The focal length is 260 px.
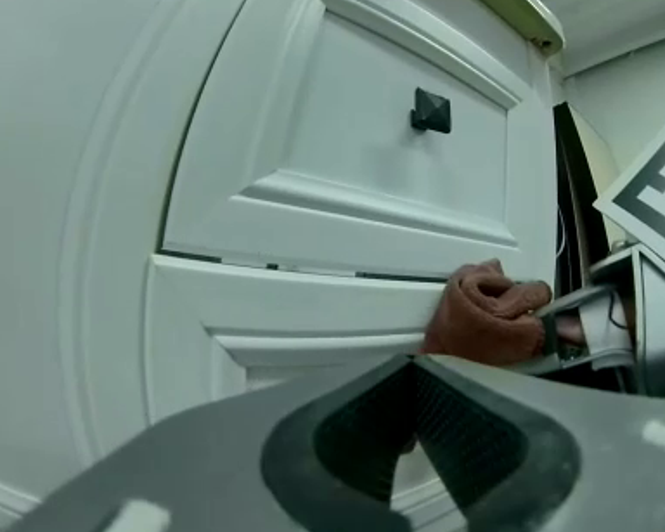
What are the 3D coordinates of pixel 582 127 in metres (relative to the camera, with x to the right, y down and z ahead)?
(1.664, -0.921, 1.079)

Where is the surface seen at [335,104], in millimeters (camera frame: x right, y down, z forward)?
(-3, -100, 147)

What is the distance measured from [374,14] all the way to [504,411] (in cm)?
24.1

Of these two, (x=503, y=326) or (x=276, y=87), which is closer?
(x=503, y=326)

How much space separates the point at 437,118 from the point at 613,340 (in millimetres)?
168

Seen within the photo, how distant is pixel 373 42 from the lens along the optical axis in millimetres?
149

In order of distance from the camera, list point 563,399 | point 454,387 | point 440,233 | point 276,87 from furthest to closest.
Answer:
point 440,233 → point 276,87 → point 454,387 → point 563,399

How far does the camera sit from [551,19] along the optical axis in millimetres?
163

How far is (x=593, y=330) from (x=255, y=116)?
0.202 m

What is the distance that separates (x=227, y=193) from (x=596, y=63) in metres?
3.190

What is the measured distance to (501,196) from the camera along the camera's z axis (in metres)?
0.195

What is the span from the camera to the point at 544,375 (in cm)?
9.9

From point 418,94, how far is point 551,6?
2.704m

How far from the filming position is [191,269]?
0.126 metres

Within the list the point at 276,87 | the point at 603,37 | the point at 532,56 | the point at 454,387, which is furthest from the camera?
the point at 603,37

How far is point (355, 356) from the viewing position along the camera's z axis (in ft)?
0.512

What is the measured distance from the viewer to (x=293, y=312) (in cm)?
14.2

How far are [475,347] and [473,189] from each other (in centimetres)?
13.1

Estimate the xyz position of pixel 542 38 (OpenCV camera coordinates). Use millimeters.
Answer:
(257, -295, 185)

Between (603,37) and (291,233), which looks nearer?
(291,233)

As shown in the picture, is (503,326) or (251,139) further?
(251,139)

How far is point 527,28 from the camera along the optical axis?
181mm

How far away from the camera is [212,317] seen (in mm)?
130
